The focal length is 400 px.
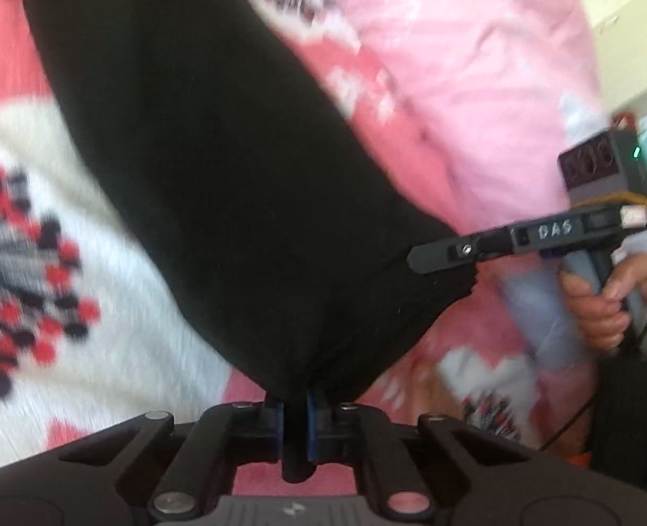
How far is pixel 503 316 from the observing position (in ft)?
1.222

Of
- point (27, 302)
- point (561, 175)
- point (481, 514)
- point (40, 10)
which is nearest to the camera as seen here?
point (481, 514)

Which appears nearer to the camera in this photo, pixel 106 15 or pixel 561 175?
pixel 106 15

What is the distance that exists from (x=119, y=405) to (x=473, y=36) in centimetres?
42.8

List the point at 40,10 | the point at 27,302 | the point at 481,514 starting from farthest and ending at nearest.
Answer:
the point at 40,10
the point at 27,302
the point at 481,514

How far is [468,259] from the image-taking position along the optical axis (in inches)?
8.89

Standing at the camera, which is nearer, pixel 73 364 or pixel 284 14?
pixel 73 364

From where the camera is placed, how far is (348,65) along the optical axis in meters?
0.374

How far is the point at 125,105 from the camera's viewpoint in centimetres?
17.8

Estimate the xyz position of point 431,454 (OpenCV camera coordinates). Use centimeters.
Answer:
(2.5, 4.2, 7.9)

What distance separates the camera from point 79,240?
0.149m

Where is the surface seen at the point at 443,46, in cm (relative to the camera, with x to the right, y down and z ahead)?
(12.7, -22.5, 35.2)

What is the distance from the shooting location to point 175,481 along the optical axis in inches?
2.44

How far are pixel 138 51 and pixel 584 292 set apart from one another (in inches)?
14.58

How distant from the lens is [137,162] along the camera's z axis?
0.583 feet

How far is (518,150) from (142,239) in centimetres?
34.8

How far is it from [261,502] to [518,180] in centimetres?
38.2

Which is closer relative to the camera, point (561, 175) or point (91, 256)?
point (91, 256)

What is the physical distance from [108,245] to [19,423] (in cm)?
8.7

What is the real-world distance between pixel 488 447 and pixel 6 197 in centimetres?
19.9

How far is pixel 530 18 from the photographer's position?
37.5cm

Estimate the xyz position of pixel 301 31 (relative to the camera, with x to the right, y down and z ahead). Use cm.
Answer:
(-1.8, -24.2, 36.0)

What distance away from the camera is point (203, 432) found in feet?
0.268
